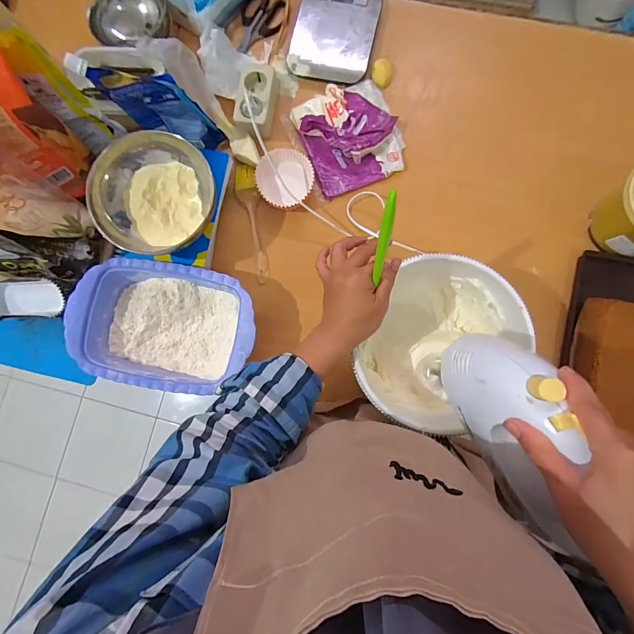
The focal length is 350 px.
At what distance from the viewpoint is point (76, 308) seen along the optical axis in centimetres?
51.3

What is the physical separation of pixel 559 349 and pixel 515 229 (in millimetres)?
236

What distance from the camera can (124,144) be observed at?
0.487m

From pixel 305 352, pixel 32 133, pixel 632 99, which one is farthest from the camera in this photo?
pixel 632 99

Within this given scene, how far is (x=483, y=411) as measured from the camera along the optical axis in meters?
0.306

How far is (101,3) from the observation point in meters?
0.584

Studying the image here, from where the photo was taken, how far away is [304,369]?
36.8cm

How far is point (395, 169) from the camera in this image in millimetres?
568

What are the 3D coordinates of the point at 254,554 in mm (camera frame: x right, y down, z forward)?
(-35, 133, 194)

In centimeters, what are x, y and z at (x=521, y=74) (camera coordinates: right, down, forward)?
(34.7, -41.2, 58.9)

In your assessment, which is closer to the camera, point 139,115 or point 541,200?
point 139,115

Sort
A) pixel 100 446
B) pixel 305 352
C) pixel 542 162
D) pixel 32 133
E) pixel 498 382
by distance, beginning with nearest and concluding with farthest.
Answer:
pixel 498 382, pixel 305 352, pixel 32 133, pixel 542 162, pixel 100 446

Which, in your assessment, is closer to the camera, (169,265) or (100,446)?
(169,265)

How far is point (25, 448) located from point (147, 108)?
61.52 inches

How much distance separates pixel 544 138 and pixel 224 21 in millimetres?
590

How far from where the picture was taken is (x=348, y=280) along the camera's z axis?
37.3 centimetres

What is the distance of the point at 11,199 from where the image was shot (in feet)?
1.514

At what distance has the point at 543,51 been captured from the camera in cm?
56.1

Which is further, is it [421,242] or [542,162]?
[421,242]

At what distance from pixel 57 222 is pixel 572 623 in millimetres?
708

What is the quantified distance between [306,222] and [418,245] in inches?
11.11

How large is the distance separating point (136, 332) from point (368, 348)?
357 mm

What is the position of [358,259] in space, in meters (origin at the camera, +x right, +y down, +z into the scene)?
(0.047, -0.064, 0.389)
